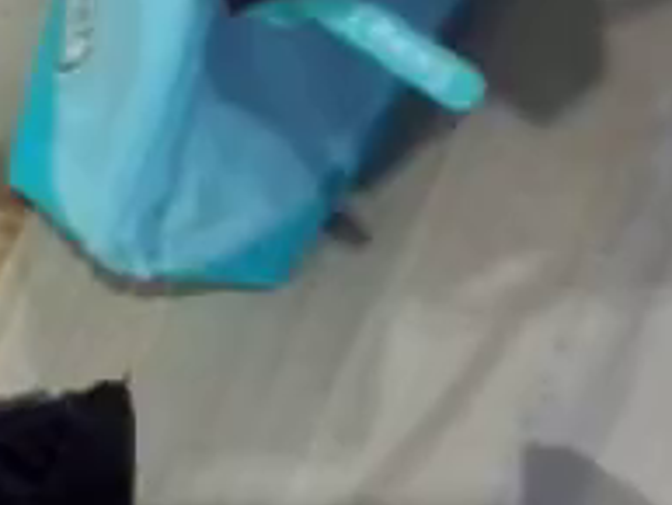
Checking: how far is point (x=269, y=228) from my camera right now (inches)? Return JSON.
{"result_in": 12.0}
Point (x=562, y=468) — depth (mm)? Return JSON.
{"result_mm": 329}
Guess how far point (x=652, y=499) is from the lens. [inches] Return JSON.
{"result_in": 13.0}
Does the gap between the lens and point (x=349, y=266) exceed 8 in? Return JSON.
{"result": true}
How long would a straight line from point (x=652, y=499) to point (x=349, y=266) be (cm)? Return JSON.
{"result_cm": 9.5}
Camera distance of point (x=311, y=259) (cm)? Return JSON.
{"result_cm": 33.5}
